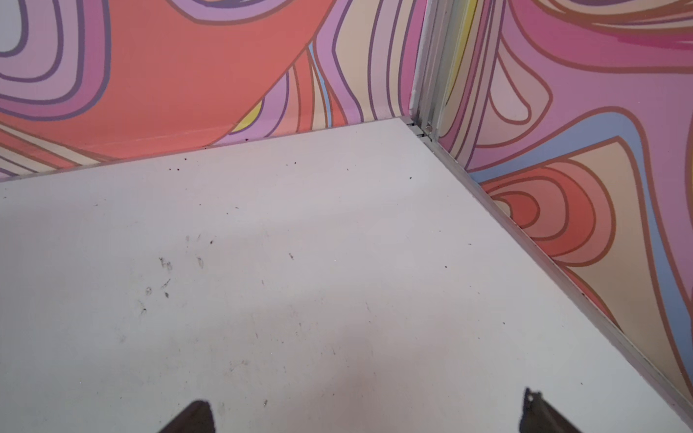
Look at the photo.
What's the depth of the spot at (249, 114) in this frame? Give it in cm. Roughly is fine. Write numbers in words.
forty-three centimetres

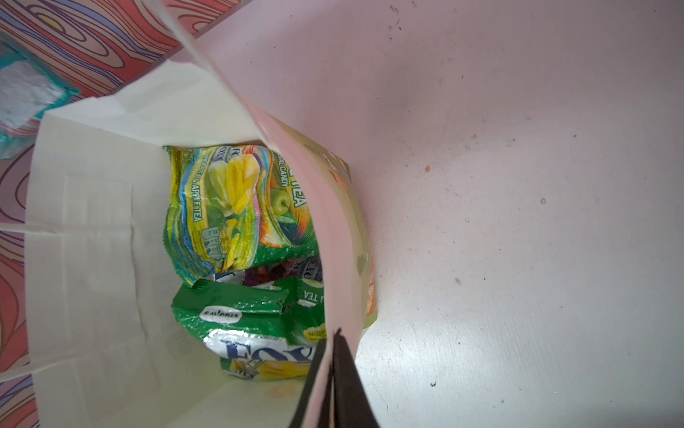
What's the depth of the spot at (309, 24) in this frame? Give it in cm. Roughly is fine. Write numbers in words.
forty centimetres

